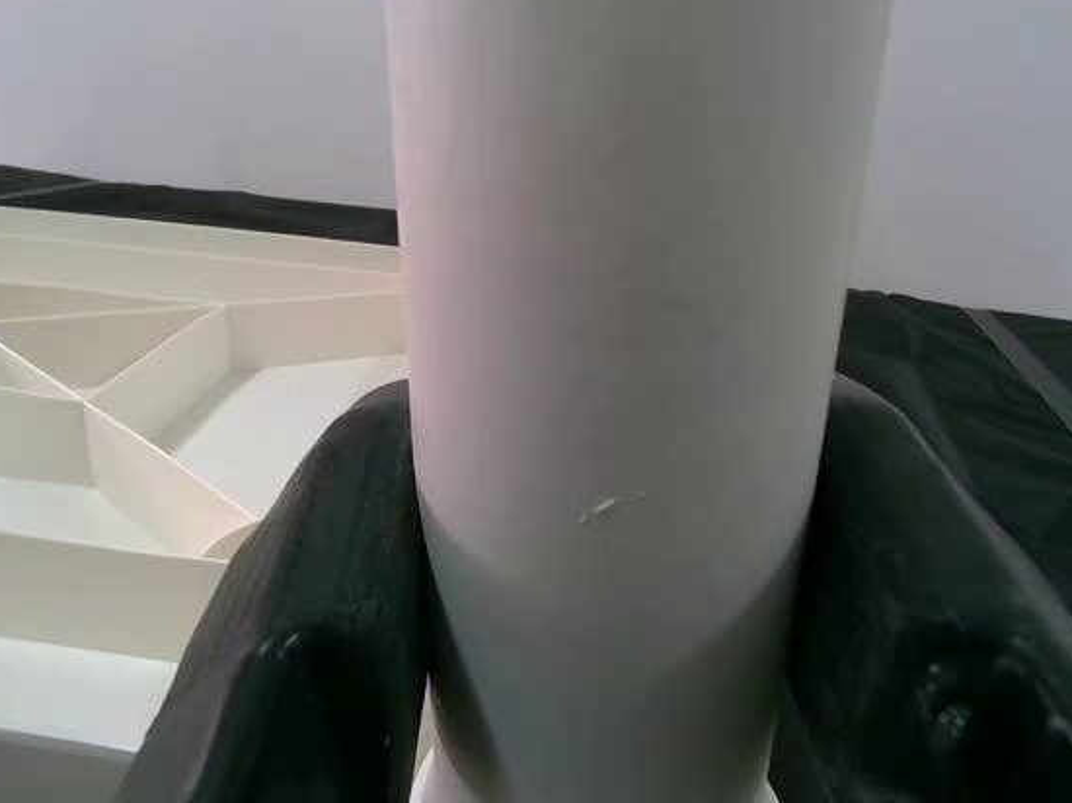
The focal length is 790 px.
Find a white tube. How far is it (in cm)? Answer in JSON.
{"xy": [634, 51], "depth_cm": 5.2}
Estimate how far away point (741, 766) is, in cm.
7.0
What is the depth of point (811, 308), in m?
0.058
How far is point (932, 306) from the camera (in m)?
0.567
